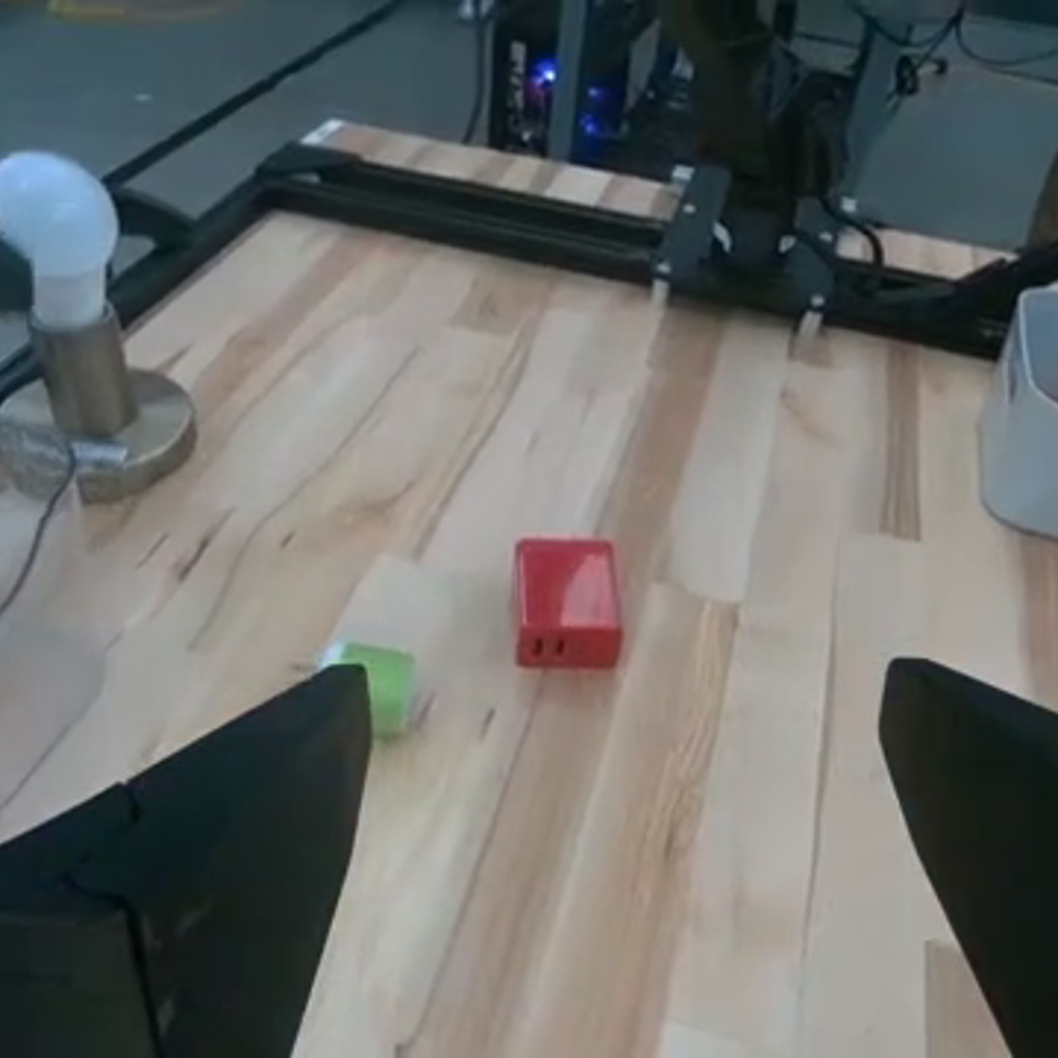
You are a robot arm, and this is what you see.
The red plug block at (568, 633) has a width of 0.046 m.
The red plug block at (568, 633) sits 0.422 m from the camera.
